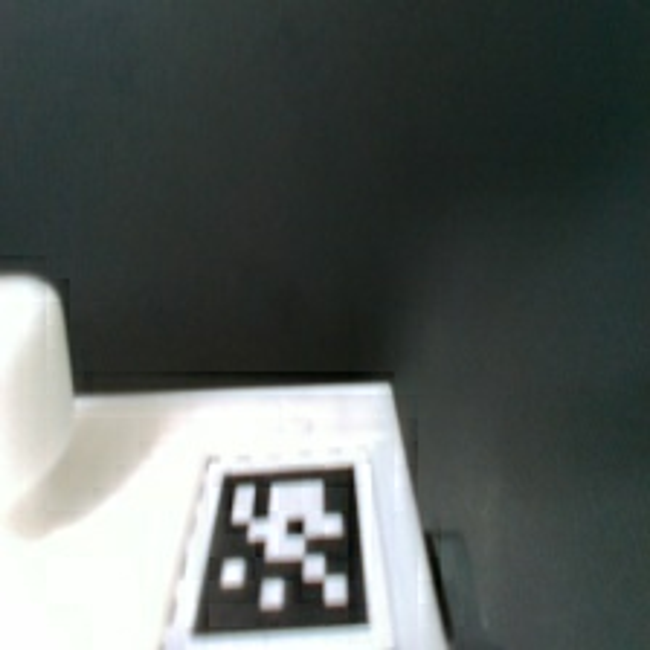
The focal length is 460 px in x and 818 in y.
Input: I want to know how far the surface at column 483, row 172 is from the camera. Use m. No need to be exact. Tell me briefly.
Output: Roughly 0.10 m from the viewpoint.
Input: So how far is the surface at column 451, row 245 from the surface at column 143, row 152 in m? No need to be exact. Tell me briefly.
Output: ~0.07 m
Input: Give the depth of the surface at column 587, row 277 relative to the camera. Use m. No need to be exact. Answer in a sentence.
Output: The surface at column 587, row 277 sits about 0.11 m away.
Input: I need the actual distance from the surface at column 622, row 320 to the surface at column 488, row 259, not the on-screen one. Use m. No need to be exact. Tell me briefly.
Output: Best guess: 0.03 m.
